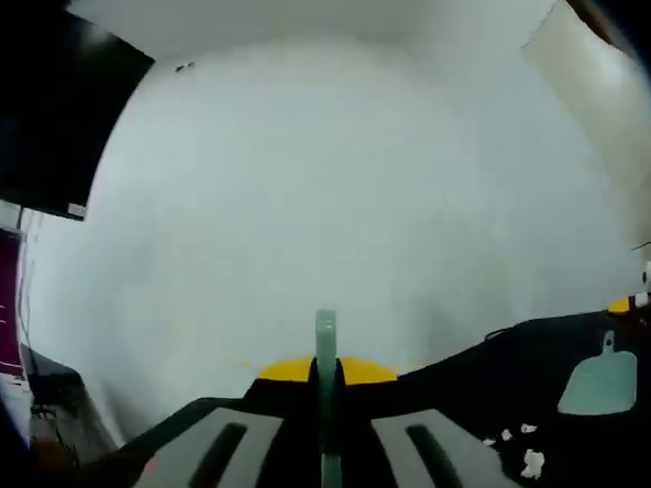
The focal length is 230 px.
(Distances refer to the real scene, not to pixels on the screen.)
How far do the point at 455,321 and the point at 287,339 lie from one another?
0.512 m

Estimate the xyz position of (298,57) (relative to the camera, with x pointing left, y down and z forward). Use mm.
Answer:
(141, -952, 897)

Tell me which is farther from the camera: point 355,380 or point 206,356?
point 206,356

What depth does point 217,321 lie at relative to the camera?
1.864ft

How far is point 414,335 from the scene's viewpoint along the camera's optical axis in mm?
599

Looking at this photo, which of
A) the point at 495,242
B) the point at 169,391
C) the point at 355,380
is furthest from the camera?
the point at 495,242

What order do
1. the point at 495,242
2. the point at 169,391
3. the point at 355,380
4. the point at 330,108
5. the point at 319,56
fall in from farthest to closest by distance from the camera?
the point at 319,56 → the point at 330,108 → the point at 495,242 → the point at 169,391 → the point at 355,380

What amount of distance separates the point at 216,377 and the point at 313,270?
42.5 centimetres

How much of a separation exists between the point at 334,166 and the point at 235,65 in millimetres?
837

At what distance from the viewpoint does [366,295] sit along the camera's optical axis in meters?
0.621

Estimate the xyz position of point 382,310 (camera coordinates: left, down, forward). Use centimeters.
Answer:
(-15.7, 18.4, 61.2)

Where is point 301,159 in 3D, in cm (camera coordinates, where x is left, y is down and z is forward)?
(7.7, -27.3, 71.9)

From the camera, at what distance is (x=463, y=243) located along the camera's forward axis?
69.1 centimetres

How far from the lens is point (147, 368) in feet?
1.637

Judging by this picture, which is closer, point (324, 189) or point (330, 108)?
point (324, 189)

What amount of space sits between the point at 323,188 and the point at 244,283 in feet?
1.187

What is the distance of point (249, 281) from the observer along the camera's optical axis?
0.605 m

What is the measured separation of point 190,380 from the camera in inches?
20.14

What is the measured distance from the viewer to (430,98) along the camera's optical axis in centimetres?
88.8

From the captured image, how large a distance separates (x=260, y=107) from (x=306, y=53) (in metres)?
0.512

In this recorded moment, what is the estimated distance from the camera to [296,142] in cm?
73.7

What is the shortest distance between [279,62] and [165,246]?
989mm
